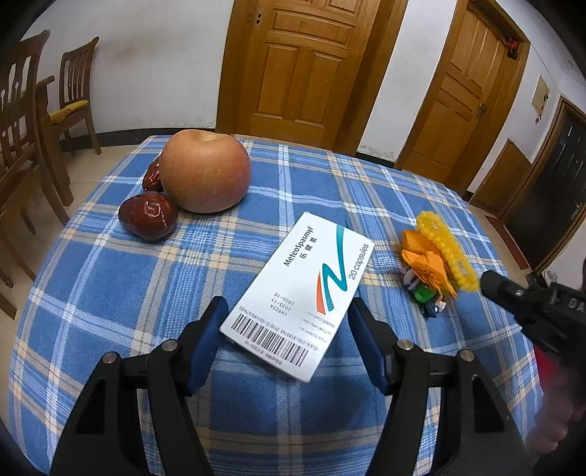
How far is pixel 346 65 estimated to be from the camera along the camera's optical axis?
1.16 meters

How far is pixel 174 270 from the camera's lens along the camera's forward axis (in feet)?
0.45

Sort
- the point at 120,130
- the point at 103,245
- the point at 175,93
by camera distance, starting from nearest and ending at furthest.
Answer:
the point at 103,245
the point at 175,93
the point at 120,130

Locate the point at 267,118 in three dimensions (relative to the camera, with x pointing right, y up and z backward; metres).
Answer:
(-0.166, 0.902, -1.459)

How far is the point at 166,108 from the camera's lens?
1.11m

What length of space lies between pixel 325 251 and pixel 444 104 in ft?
6.78

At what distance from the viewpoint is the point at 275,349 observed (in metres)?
0.09

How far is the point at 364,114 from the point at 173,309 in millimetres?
1544

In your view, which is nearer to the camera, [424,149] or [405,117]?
[405,117]

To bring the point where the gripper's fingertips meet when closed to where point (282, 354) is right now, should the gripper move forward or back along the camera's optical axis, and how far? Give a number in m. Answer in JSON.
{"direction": "back", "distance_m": 0.040}

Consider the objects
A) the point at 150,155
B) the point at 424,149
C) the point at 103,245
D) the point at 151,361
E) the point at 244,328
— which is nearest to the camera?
the point at 151,361

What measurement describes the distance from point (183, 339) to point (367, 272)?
0.455 feet

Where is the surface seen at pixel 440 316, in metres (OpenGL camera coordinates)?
(0.126, -0.063, -0.151)

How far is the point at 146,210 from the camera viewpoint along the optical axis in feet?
0.43

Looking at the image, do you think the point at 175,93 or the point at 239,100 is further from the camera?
the point at 239,100

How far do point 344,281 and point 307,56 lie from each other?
63.60 inches

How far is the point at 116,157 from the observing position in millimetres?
1130

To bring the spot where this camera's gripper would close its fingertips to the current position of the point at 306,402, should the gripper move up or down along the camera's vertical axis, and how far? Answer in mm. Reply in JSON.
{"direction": "down", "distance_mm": 52}

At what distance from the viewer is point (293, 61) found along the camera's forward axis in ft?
3.78

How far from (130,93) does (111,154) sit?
0.46m

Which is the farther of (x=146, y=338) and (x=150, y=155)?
(x=150, y=155)

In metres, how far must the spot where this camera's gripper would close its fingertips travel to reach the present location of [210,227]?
0.09

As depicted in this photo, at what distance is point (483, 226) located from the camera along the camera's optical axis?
1589 millimetres

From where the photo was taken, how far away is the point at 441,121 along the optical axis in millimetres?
1412

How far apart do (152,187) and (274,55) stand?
1.52 metres

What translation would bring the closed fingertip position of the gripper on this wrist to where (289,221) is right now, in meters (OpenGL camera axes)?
(0.000, 0.052, -0.058)

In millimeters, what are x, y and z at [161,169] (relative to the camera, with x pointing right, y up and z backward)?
(-95, 53, -140)
